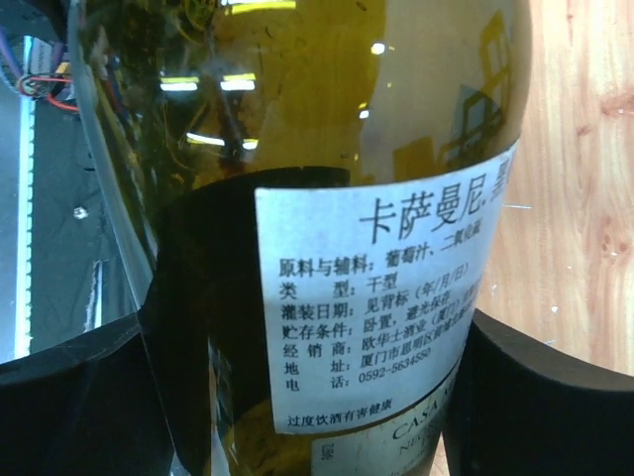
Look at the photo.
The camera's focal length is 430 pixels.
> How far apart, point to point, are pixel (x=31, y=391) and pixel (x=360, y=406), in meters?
0.051 meters
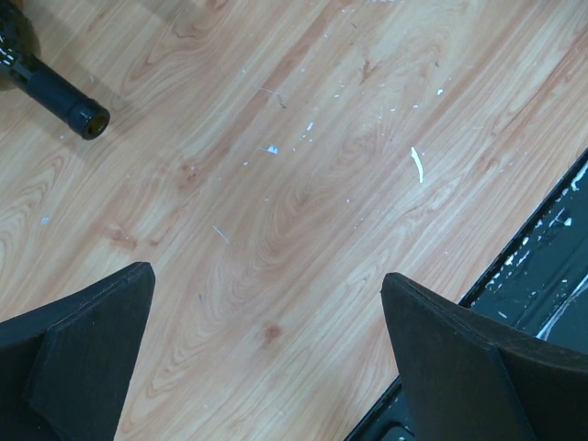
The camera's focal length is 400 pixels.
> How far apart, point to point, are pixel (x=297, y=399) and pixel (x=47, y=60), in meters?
0.410 meters
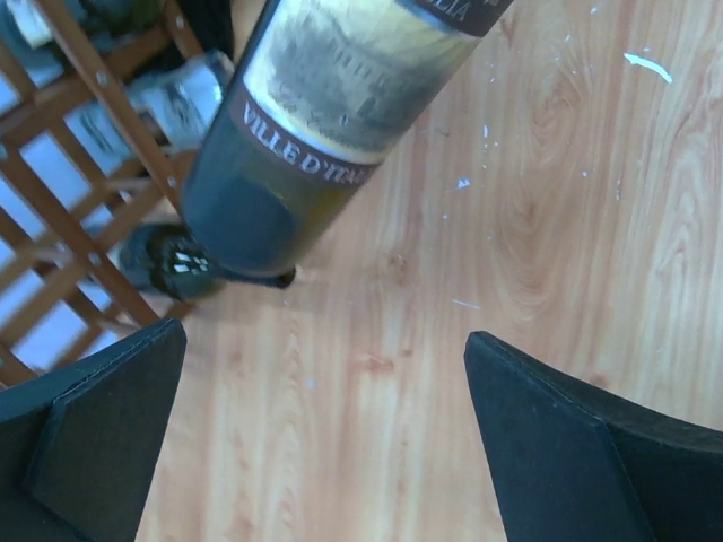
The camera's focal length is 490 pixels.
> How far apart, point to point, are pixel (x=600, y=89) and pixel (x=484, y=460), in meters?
0.275 meters
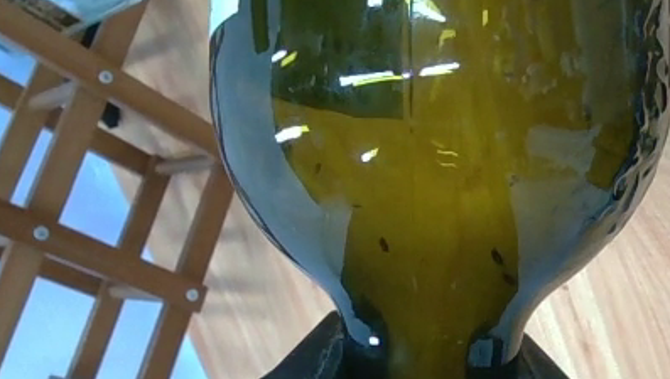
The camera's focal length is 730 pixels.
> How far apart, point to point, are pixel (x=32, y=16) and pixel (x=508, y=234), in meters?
0.444 meters
